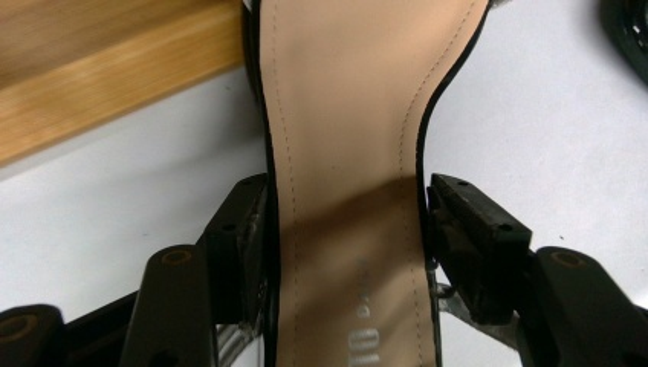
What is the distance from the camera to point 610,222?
0.534 feet

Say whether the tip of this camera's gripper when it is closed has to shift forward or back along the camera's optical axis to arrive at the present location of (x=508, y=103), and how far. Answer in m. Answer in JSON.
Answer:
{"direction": "forward", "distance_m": 0.036}

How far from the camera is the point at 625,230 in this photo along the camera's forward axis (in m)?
0.164

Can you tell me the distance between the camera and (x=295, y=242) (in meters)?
0.086

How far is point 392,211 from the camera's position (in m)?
0.089

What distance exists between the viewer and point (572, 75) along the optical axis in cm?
15.2

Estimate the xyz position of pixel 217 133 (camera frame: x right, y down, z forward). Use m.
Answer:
(-0.041, -0.019, 0.129)

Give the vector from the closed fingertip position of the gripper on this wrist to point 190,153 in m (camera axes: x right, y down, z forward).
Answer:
(-0.062, -0.018, 0.015)

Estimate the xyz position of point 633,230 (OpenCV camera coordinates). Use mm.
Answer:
(156, 24, 165)

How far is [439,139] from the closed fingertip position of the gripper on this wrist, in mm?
57

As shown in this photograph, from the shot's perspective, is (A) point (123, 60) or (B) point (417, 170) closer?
(B) point (417, 170)

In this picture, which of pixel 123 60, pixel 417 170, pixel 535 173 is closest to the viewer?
pixel 417 170

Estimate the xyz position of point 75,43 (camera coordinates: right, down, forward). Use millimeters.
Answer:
(-85, -48, 113)

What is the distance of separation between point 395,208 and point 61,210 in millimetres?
121

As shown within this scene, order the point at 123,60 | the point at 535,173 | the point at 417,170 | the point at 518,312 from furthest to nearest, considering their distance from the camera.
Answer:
the point at 535,173 > the point at 123,60 > the point at 417,170 > the point at 518,312

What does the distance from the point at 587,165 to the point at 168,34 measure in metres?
0.191

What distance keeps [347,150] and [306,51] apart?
0.091 feet

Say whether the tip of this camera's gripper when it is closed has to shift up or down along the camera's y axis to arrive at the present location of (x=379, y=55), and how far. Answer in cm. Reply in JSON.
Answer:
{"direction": "up", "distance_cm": 4.0}

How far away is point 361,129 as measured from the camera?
0.289ft

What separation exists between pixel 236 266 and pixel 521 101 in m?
0.146

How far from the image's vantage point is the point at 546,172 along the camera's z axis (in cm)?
15.4

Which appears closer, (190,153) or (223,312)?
(223,312)

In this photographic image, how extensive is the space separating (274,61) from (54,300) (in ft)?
0.404

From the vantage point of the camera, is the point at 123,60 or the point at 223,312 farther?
the point at 123,60

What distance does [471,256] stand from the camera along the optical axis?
0.073 meters

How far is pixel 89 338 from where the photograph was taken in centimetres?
6.1

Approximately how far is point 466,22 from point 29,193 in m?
0.155
